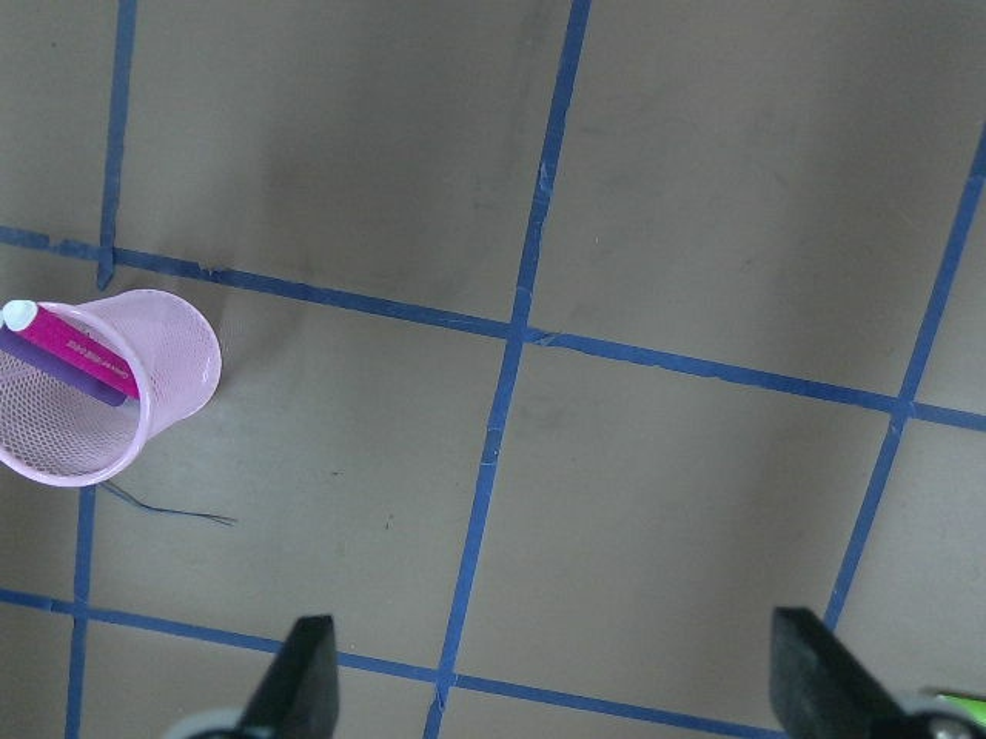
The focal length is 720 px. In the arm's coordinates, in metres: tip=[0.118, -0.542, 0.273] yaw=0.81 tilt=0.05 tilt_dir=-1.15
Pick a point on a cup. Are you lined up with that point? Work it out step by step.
Cup: pixel (91, 404)
Where the gripper would land: (525, 391)
Error right in the picture ≈ -0.250 m
Error up in the picture ≈ 0.003 m
Picture right, in the arm's axes = (cos(yaw), sin(yaw)) = (cos(0.81), sin(0.81)) = (0.689, 0.724)
Picture up, in the arm's axes = (-sin(yaw), cos(yaw)) = (-0.724, 0.689)
Move = error right * picture right + error up * picture up = -0.250 * (0.689, 0.724) + 0.003 * (-0.724, 0.689) = (-0.174, -0.179) m
New position = tip + move = (0.118, -0.542) + (-0.174, -0.179) = (-0.056, -0.721) m
Distance to move = sqrt((-0.174)^2 + (-0.179)^2) = 0.250 m
Lined up (within 0.02 m)? 0.250 >= 0.02, so no
